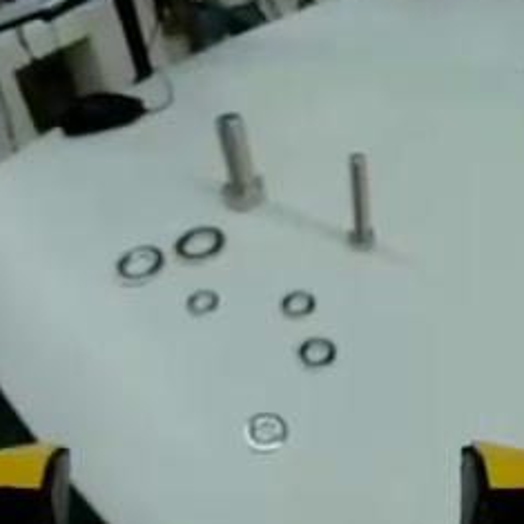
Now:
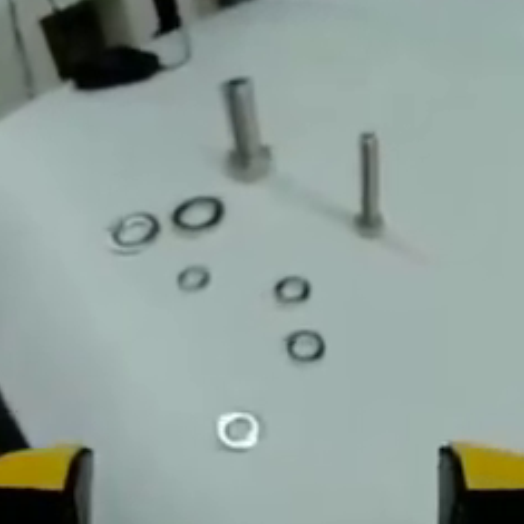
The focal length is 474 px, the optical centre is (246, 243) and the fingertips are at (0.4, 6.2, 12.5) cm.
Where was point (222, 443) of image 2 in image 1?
[249, 446]
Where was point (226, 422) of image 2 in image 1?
[251, 426]
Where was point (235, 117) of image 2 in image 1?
[228, 150]
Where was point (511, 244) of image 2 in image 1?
[497, 246]
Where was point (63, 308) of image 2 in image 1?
[78, 339]
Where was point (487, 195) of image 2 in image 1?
[469, 204]
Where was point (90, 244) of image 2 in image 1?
[98, 278]
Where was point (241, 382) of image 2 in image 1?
[260, 390]
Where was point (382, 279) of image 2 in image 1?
[382, 289]
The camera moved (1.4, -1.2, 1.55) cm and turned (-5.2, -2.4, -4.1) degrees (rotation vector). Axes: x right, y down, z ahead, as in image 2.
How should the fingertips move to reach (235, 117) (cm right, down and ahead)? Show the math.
Same point in image 1: (228, 150)
Lens distortion: small
Without the rotation = (228, 150) rotated by (5.2, 2.4, 4.1) degrees = (256, 104)
Parallax in x = 256 − 235 = 21 px
Pixels from centre = 256 − 246 = 10 px
Depth = (focal length × move right − pixels from centre × move ahead) / parallax = (474 × 1.4 − 10 × 1.55) / 21 = (663.6 − 15.5) / 21 = 648.1 / 21 = 30.9 cm
Right of the camera ≈ -0.8 cm
Down from the camera ≈ -8.5 cm
Offset = (right, down, depth) − fingertips = (-0.8, -8.5, 30.9) − (0.4, 6.2, 12.5) = (-1.2, -14.7, 18.4) cm
Between the fingers? no
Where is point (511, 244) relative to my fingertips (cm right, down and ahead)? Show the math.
Same point in image 1: (497, 246)
Lens distortion: too large to triangulate
Depth by eye ≈ 24.2 cm
Right of the camera ≈ 15.2 cm
Down from the camera ≈ 0.0 cm
Offset = (right, down, depth) − fingertips = (15.2, 0.0, 24.2) − (0.4, 6.2, 12.5) = (14.8, -6.2, 11.7) cm
Between the fingers? no
